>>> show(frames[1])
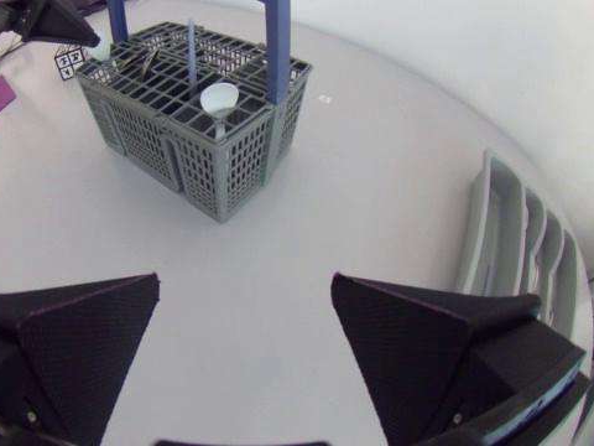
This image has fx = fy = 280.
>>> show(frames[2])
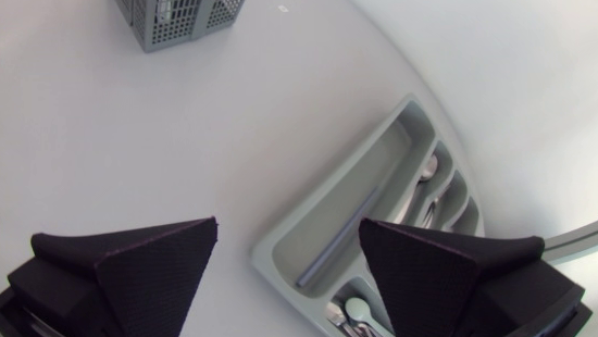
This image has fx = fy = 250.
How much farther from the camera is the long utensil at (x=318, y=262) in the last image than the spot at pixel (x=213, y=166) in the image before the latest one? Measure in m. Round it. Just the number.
0.05
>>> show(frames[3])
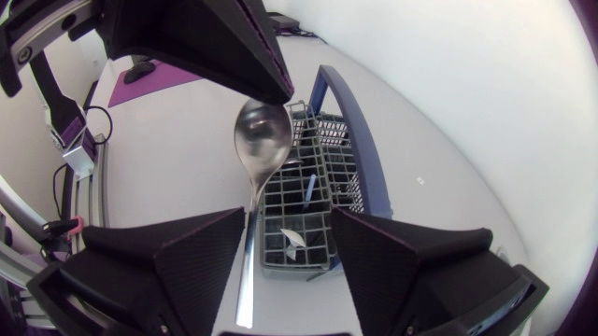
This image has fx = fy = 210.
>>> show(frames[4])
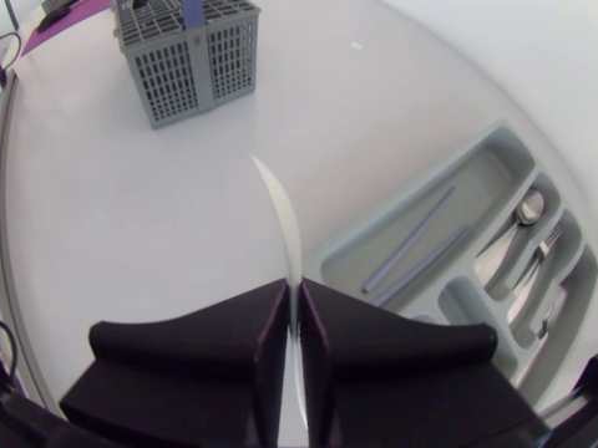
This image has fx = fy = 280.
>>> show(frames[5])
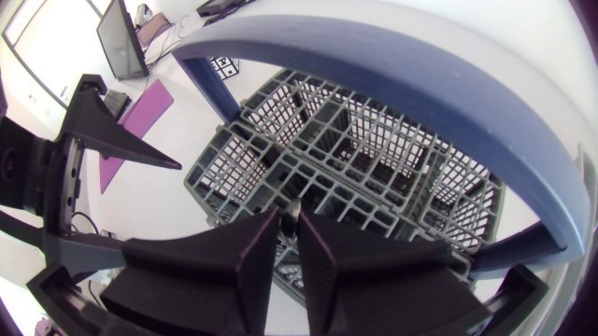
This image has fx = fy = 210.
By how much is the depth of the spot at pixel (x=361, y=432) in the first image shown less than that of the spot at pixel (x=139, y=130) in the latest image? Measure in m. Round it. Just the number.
0.26
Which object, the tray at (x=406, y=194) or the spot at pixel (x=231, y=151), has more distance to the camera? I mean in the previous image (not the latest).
spot at pixel (x=231, y=151)
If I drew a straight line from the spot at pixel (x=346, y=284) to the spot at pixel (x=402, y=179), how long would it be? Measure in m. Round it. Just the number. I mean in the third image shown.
0.26
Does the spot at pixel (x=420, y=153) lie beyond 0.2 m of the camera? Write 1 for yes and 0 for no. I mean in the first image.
1
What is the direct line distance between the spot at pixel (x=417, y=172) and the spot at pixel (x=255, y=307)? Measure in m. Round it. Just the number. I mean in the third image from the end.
0.43
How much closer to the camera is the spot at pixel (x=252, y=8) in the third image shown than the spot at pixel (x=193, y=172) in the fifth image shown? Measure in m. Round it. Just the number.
0.09
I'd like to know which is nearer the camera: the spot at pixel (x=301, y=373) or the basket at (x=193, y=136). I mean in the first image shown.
basket at (x=193, y=136)
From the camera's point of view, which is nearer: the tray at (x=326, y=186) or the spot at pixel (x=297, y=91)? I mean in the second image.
tray at (x=326, y=186)
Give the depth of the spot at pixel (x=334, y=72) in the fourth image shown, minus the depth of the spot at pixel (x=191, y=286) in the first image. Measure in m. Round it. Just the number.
0.13
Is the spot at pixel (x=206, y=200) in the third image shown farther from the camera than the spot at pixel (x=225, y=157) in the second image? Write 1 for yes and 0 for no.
1
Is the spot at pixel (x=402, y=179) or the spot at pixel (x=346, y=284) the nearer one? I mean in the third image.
spot at pixel (x=346, y=284)
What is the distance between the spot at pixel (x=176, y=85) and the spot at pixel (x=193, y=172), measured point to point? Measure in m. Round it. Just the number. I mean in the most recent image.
0.47
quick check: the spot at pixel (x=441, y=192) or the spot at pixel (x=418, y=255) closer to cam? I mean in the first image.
spot at pixel (x=418, y=255)
